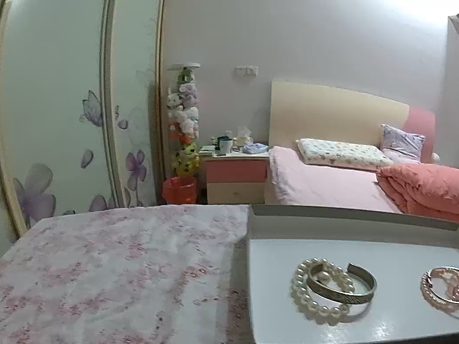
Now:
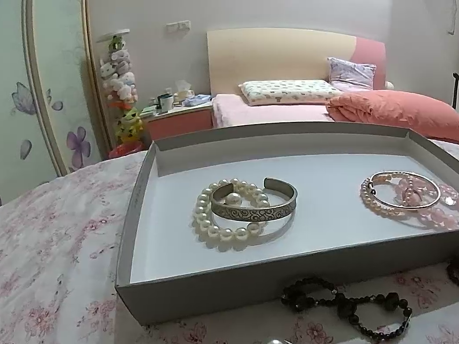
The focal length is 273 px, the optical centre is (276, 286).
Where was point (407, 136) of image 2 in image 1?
[458, 230]
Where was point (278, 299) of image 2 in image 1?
out of view
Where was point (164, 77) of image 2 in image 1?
[226, 119]
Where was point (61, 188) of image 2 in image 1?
[145, 219]
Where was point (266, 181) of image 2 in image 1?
[349, 266]
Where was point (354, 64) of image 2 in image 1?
[406, 133]
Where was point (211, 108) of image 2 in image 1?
[267, 159]
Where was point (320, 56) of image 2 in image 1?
[375, 122]
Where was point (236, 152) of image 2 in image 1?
[320, 230]
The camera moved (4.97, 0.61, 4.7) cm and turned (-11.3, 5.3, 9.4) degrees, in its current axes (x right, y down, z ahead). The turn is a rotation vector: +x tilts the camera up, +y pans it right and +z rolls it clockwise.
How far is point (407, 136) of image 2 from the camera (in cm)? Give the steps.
Match in image 1: (458, 230)
Lens distortion: too large to triangulate
Depth ≈ 29.6 cm
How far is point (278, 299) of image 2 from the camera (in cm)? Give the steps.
Match in image 1: out of view, so can't triangulate
Depth ≈ 15.1 cm
